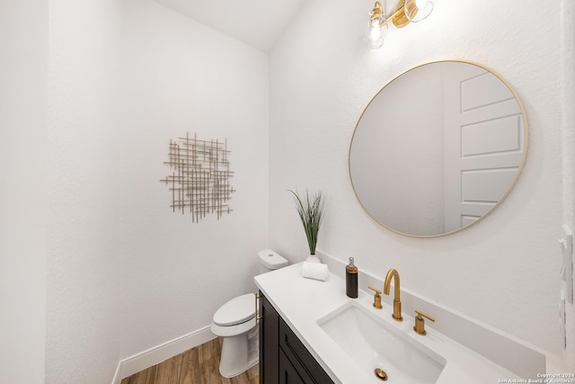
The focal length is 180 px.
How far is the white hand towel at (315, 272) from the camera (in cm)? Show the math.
Edge pixels: (301, 268), (329, 273)
Actual size: about 16.5 cm
Size in the image = sqrt((329 - 301)^2 + (273 - 268)^2) = 28 px
Depth = focal length * actual size / size in the image = 180 * 16.5 / 28 = 106.1 cm
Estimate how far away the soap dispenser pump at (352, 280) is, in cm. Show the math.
Edge pixels: (351, 256), (352, 298)
Actual size: about 20.5 cm
Size in the image = sqrt((352 - 351)^2 + (298 - 256)^2) = 42 px
Depth = focal length * actual size / size in the image = 180 * 20.5 / 42 = 87.9 cm
